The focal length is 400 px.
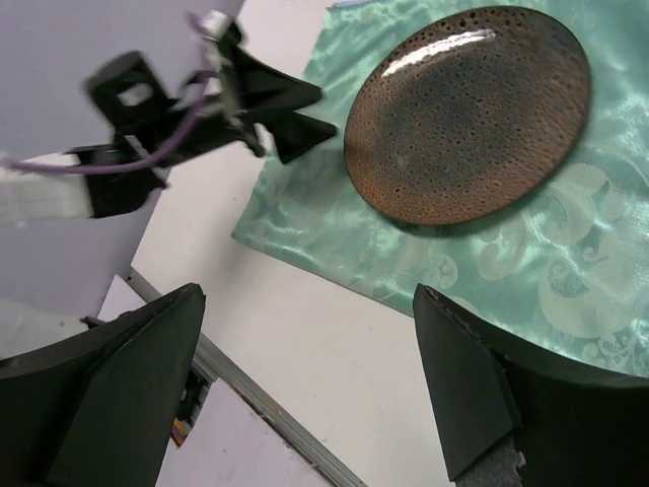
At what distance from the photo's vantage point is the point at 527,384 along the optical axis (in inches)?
2.69

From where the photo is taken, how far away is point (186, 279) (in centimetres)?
67.3

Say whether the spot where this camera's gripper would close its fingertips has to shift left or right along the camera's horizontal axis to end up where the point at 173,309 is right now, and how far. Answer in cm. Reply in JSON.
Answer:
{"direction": "left", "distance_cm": 3.9}

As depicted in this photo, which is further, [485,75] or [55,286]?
[55,286]

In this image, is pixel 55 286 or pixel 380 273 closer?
pixel 380 273

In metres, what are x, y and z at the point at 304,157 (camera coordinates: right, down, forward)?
(-0.028, -0.128, 0.556)

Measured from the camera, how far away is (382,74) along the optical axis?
48.1 cm

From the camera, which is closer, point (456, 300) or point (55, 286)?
point (456, 300)

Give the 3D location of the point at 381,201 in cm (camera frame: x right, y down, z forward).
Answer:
(6.3, -5.3, 43.7)

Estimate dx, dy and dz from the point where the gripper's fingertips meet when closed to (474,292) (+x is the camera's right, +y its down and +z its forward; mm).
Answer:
(142, 23, 210)

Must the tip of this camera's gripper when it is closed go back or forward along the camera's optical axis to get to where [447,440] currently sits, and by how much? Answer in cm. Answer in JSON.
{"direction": "back", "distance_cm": 3.8}

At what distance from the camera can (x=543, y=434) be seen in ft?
0.209

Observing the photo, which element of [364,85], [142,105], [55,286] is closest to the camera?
[142,105]

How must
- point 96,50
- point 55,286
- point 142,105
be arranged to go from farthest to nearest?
point 55,286 → point 96,50 → point 142,105

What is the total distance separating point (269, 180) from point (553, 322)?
0.417 meters

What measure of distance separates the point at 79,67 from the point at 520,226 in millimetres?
766

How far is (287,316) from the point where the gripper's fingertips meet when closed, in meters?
0.361

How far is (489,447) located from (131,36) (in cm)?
88.8

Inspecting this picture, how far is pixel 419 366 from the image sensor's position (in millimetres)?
377

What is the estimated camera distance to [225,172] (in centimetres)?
67.9

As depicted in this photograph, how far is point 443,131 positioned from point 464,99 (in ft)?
0.124

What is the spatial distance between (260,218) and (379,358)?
280 millimetres

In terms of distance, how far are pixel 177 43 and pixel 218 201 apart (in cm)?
38.0

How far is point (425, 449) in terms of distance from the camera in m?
0.354

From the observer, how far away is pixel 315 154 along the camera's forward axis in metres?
0.542

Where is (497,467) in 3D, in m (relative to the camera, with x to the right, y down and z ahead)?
(0.035, 0.045, 0.081)

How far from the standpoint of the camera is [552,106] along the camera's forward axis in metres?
0.356
